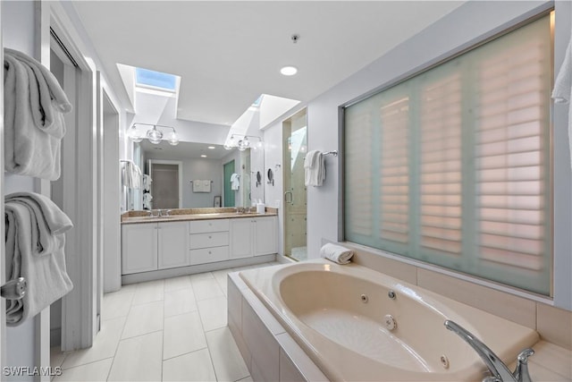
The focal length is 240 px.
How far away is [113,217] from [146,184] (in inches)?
34.7

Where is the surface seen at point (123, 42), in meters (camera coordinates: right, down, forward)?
(-1.19, -1.09, 1.77)

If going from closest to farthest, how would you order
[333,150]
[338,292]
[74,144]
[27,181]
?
[27,181] → [74,144] → [338,292] → [333,150]

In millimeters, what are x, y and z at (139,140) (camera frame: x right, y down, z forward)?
(-1997, -696, 3287)

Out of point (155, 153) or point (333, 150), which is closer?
point (333, 150)

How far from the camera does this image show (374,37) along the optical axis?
68.6 inches

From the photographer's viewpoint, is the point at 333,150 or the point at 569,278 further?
the point at 333,150

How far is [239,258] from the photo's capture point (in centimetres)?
358

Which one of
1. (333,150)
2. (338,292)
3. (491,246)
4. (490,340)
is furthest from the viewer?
(333,150)

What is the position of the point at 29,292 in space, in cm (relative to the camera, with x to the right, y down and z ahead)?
(-76, 30, 71)

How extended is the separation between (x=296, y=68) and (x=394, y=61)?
818mm

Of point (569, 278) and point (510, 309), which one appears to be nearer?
point (569, 278)

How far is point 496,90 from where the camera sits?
136 cm

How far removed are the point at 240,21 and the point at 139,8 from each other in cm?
60

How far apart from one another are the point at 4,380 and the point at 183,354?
1104mm

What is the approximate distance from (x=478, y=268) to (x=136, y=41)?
2.76 m

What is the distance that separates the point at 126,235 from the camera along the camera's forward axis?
286 cm

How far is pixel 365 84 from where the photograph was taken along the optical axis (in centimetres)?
216

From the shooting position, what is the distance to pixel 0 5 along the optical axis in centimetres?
60

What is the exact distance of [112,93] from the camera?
2357mm

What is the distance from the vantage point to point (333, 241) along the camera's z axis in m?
2.54

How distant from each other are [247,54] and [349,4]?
856 mm

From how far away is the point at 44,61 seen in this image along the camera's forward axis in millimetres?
1017
